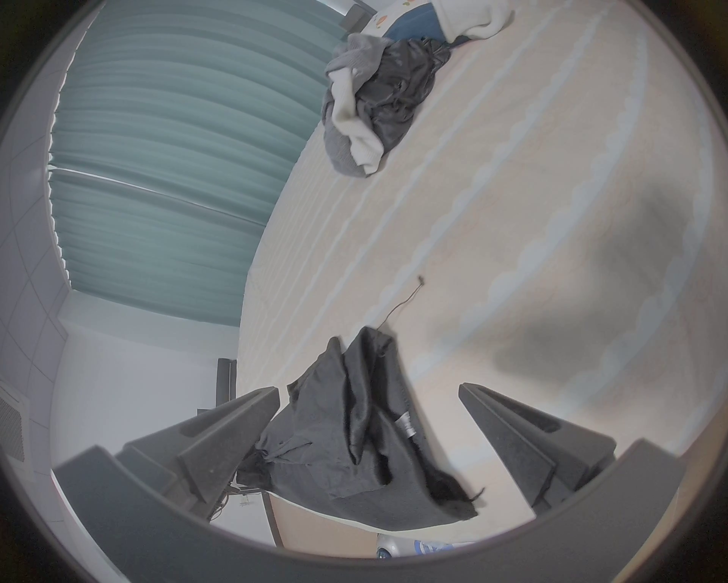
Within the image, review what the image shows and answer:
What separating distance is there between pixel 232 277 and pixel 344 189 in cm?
203.3

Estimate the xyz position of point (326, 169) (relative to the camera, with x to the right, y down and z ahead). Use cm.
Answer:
(-9.7, -31.7, 45.8)

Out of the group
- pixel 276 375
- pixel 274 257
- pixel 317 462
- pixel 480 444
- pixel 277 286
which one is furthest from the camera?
pixel 274 257

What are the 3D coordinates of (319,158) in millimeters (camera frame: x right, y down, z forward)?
(-145, -439, 563)

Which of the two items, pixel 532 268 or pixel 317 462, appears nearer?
pixel 532 268

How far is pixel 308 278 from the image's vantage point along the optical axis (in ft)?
1.223

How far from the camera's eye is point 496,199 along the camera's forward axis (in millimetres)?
125

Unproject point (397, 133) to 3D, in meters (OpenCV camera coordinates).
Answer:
(0.047, -0.222, 0.227)

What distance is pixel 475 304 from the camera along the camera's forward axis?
0.419 ft

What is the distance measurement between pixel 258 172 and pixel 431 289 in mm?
1650

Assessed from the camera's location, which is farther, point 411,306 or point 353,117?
point 353,117

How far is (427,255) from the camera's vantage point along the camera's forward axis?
17.0cm

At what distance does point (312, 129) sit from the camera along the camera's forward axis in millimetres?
1145

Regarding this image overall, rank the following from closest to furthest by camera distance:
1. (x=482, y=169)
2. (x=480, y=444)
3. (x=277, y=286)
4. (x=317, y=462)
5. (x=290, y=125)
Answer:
(x=480, y=444), (x=482, y=169), (x=317, y=462), (x=277, y=286), (x=290, y=125)

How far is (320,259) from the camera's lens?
1.145ft

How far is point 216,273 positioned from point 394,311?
2.208 meters

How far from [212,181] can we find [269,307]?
4.450ft

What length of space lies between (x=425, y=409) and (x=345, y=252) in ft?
0.730

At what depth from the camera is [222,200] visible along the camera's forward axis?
4.212 ft

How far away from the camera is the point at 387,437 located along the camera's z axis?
0.141 meters

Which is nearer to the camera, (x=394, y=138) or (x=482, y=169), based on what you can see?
(x=482, y=169)

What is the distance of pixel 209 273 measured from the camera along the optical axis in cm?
170.9
